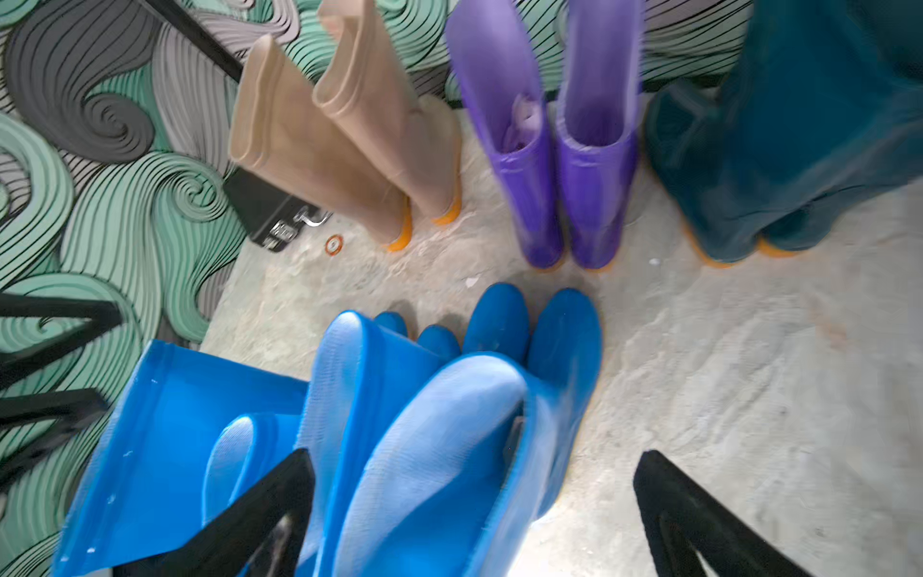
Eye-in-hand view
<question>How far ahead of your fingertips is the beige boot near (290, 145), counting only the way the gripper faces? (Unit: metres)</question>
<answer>0.31 m.</answer>
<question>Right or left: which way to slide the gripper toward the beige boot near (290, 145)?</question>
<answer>Left, no doubt.</answer>
